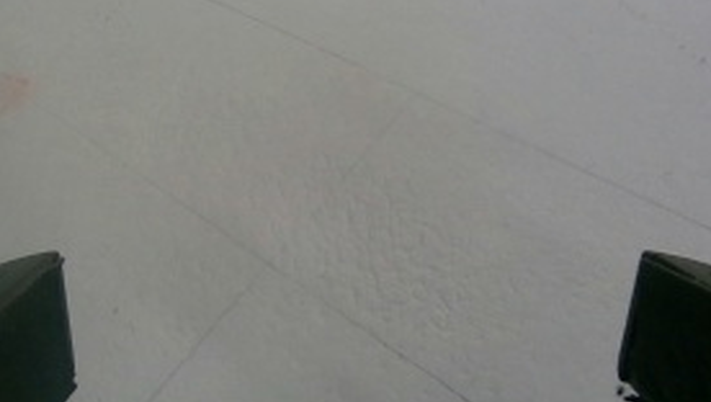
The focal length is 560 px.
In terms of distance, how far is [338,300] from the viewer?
186 millimetres

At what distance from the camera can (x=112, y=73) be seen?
24.7 centimetres

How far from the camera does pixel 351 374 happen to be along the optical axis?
173 mm

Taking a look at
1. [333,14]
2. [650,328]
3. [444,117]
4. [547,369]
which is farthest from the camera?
[333,14]

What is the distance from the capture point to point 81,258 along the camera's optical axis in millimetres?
197

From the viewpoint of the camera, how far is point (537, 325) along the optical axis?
0.591ft

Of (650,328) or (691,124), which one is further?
(691,124)

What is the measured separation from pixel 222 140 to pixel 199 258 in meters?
0.053

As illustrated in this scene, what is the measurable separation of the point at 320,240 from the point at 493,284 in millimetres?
60

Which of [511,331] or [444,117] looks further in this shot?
[444,117]

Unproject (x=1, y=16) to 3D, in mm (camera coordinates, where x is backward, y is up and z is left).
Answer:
(-271, 94, 180)

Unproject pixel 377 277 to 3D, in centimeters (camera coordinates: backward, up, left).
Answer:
(-19.0, -2.6, -0.7)

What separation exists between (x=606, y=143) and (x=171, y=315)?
168mm

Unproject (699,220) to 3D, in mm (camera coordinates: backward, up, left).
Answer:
(-198, -7, -113)

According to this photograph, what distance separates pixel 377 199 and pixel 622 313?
0.086 m

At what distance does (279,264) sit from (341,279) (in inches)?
0.88

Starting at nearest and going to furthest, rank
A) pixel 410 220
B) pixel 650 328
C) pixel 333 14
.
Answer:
pixel 650 328 → pixel 410 220 → pixel 333 14

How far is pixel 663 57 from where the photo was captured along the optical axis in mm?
237

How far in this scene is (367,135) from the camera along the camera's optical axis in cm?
22.2

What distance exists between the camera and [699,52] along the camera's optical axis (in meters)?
0.238

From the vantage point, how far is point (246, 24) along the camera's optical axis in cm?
25.9

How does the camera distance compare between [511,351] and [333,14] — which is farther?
[333,14]

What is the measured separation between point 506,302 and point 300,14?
0.159m
